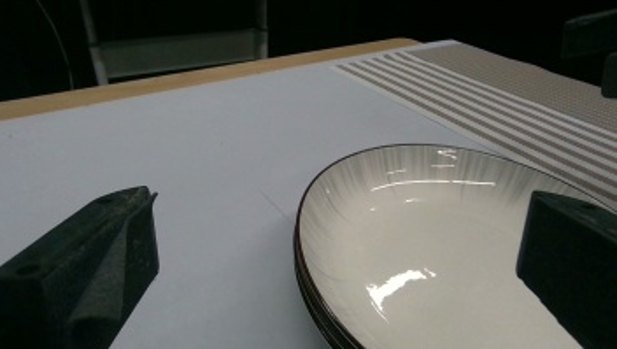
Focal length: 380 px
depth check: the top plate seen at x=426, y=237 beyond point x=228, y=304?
Yes
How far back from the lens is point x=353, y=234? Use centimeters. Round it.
Approx. 23 centimeters
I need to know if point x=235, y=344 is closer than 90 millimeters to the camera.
No
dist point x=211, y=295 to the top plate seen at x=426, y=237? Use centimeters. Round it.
Approx. 14 centimeters
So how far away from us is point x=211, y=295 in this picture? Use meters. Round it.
Approx. 0.20 meters
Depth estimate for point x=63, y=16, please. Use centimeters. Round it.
Approx. 138 centimeters
